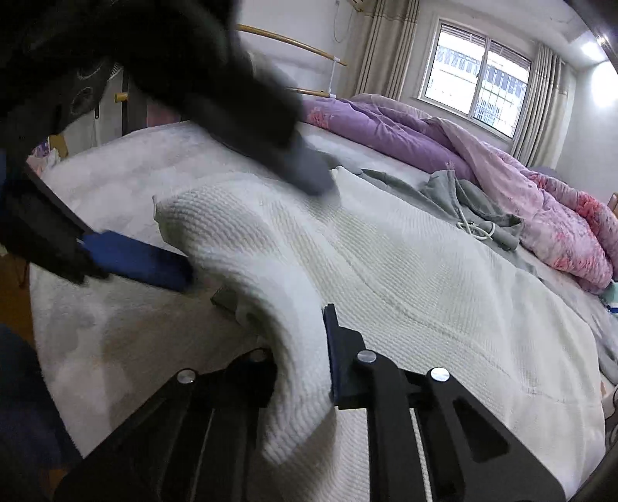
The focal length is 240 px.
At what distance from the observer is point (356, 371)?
78 mm

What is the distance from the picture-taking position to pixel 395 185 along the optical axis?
1.478 ft

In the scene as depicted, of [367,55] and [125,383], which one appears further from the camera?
[367,55]

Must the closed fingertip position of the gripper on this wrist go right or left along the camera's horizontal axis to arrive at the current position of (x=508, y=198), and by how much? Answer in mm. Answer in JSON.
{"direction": "right", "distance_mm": 549}

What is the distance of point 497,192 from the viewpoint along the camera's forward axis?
0.486 metres

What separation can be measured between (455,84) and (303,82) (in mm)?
1907

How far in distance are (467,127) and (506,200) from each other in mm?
2585

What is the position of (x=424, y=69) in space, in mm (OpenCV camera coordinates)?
(1454, -2325, 2049)

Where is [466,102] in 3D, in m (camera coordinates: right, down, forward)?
(1.954, -1.896, 2.021)

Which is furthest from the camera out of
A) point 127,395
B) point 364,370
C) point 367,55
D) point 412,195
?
point 367,55

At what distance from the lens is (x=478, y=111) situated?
197.5 cm

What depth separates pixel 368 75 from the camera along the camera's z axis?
2398mm

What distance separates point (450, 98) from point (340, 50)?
1.548 metres

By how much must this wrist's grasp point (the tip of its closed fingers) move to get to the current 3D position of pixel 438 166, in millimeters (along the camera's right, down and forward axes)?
(391, -305, 476)

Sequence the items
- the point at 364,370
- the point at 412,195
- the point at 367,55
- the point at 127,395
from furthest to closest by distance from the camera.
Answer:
the point at 367,55 > the point at 412,195 > the point at 127,395 > the point at 364,370

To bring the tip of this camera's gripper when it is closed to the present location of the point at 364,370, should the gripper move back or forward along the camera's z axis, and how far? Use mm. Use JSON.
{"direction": "back", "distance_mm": 53}

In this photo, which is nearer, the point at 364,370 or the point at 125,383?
the point at 364,370

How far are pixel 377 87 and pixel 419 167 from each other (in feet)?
8.677

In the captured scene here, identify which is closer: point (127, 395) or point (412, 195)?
point (127, 395)

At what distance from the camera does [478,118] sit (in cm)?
202.1

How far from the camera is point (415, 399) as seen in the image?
0.217 feet

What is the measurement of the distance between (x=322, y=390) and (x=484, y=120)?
334.5cm

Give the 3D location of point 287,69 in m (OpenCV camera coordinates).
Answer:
(-0.202, -1.894, 1.891)

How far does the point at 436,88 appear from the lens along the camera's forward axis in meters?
2.163

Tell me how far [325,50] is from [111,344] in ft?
10.736

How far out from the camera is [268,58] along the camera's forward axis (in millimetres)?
1639

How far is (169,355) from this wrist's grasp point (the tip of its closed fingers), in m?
0.123
